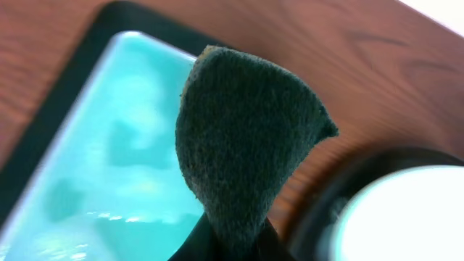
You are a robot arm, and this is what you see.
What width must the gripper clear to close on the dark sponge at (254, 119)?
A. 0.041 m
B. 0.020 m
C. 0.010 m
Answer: A.
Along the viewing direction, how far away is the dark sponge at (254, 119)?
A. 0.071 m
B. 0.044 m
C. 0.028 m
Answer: A.
